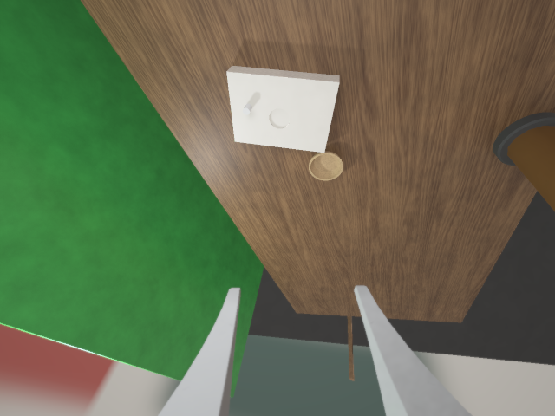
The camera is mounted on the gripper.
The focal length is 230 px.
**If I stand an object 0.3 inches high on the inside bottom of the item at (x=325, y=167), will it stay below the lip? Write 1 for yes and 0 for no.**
1

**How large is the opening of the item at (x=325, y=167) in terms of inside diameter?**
2.5 inches

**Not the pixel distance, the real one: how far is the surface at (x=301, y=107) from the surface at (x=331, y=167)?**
6.3 inches

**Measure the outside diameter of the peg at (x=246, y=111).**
0.5 inches

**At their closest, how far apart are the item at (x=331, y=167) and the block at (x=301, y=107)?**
0.3 inches

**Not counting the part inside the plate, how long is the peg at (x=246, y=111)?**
0.7 inches

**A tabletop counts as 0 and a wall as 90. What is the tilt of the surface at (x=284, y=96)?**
0 deg

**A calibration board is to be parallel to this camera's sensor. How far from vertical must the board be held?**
42 deg

